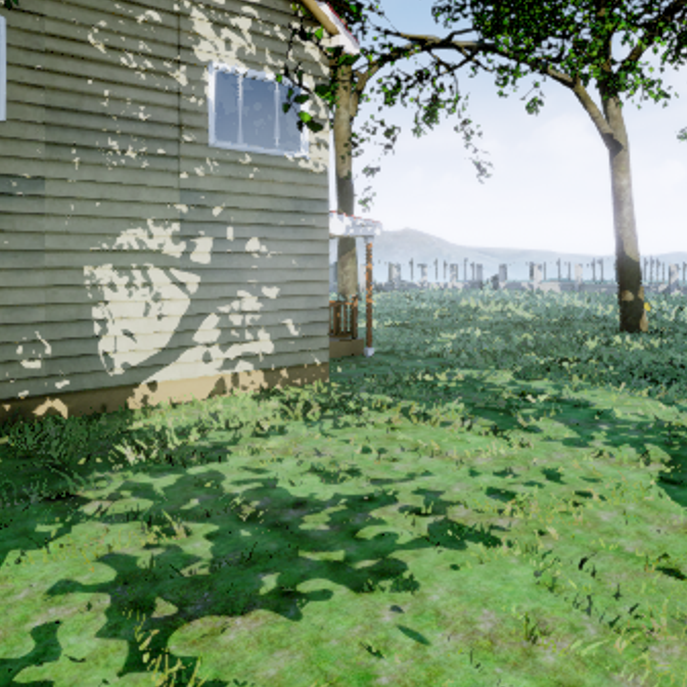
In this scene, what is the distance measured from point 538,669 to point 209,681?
175cm

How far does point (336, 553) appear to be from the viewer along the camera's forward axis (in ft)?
16.9

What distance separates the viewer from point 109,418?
943 centimetres

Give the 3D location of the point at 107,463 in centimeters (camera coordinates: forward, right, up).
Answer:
(735, -259, -126)

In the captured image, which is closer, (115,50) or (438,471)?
(438,471)

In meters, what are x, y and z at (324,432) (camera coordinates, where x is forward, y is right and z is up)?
(8.69, -0.26, -1.10)

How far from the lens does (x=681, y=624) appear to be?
4215 millimetres

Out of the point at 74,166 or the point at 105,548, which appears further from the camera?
the point at 74,166

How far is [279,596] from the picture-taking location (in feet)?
14.8

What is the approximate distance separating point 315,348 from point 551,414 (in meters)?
4.34

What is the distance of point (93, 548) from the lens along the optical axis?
5199 mm

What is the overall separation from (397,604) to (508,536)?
143 cm

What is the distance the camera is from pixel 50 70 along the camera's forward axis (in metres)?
8.66

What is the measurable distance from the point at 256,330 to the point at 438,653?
310 inches

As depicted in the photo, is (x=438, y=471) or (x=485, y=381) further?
(x=485, y=381)

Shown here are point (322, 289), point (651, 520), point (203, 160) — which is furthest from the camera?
point (322, 289)

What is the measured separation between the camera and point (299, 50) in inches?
440

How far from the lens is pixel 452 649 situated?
3.94 m

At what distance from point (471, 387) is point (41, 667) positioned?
9.05 m

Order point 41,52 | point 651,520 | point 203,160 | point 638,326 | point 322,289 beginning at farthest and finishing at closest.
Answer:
point 638,326, point 322,289, point 203,160, point 41,52, point 651,520

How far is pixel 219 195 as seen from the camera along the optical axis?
1052 cm

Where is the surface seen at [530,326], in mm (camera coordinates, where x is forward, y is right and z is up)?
(22342, 6326, 717)

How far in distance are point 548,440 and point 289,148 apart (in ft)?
21.5
